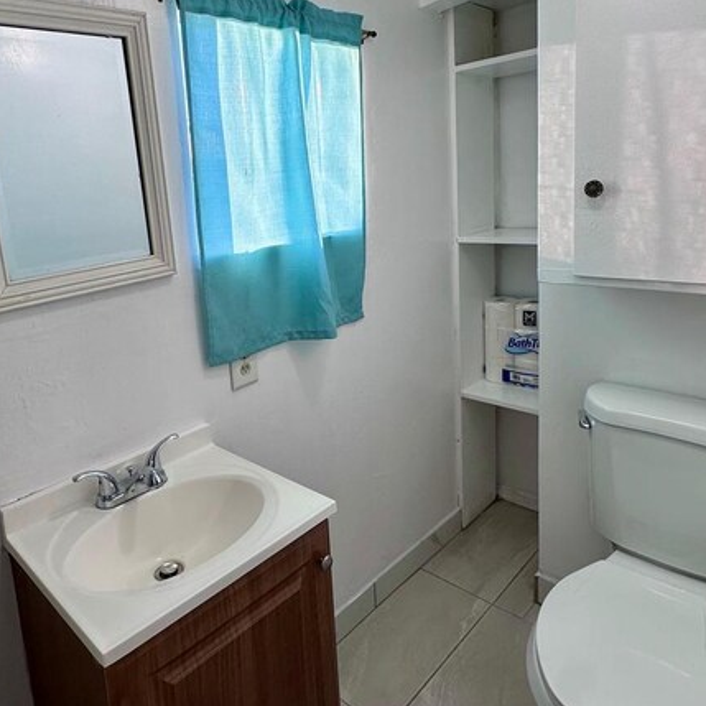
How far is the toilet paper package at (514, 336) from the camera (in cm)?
219.3
